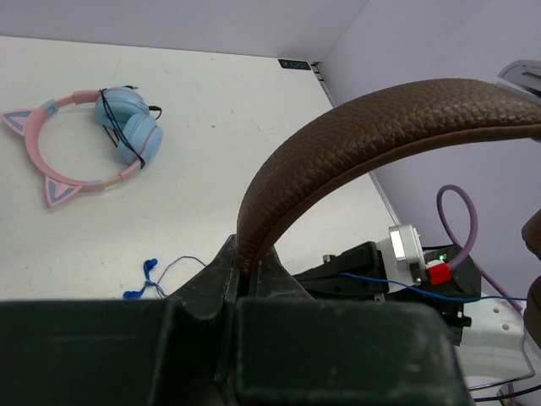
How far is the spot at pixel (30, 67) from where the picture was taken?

It's 58.6cm away.

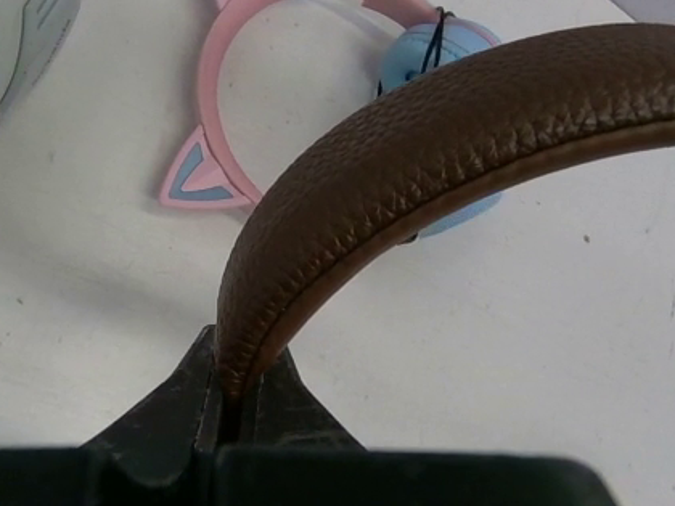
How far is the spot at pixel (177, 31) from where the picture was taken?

It's 38.2cm away.

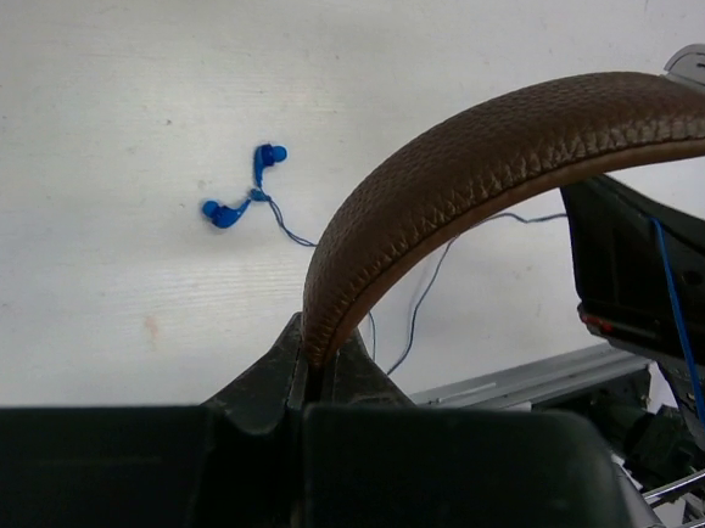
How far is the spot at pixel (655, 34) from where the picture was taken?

It's 50.9cm away.

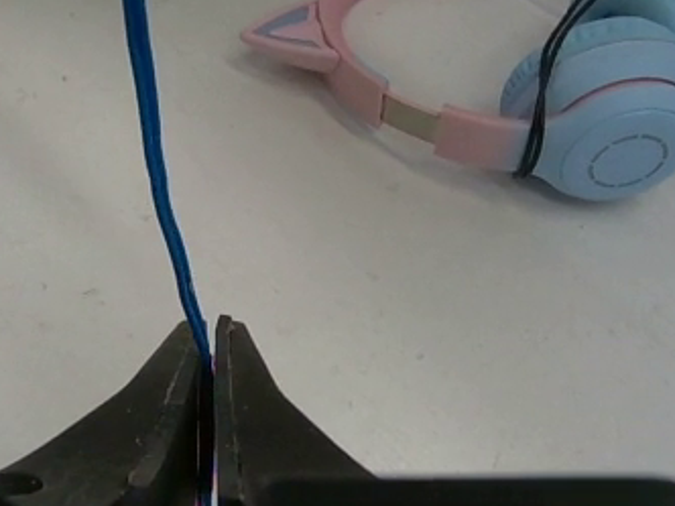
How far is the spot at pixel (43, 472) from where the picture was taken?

It's 7.6cm away.

